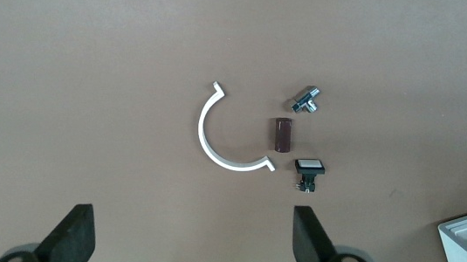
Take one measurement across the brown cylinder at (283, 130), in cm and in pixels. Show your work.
Actual size: about 6.4 cm
Edges: (282, 152), (284, 118)
Size in the image = sqrt((284 - 282)^2 + (152 - 118)^2) = 34 px
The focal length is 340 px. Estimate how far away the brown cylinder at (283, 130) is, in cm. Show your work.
Distance = focal length * actual size / size in the image = 340 * 6.4 / 34 = 64.0 cm
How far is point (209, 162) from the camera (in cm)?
66.8
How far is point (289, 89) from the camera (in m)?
0.636
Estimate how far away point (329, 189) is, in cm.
66.7
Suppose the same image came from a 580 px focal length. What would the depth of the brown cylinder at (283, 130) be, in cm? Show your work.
Distance = focal length * actual size / size in the image = 580 * 6.4 / 34 = 109.2 cm
